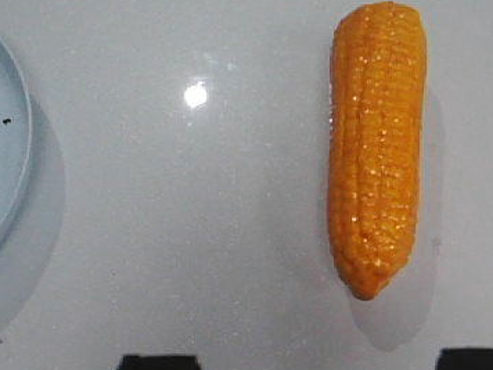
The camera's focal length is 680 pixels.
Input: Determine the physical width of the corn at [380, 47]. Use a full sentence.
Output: Measured across, the corn at [380, 47] comes to 1.5 in.
